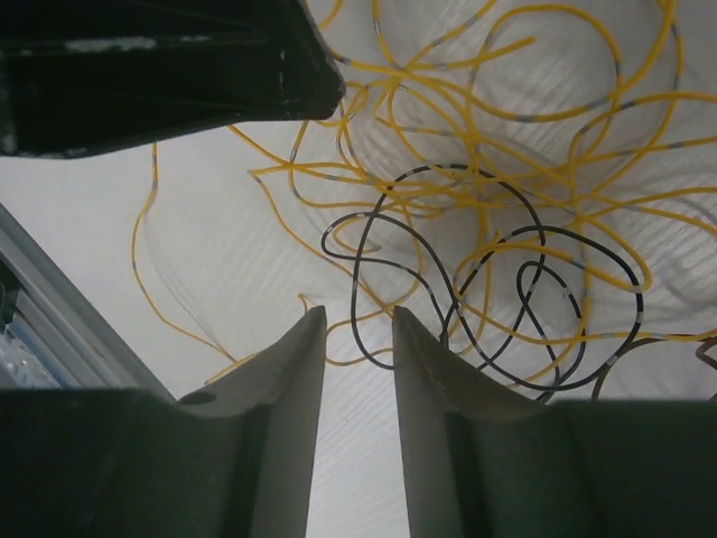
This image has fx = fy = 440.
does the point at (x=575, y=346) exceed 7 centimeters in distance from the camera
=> Yep
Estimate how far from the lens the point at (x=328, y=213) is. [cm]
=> 18.4 centimeters
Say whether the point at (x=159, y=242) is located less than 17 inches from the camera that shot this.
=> Yep
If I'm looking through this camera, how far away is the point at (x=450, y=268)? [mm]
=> 168 millimeters
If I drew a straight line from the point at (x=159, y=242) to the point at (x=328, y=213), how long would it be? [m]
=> 0.109 meters
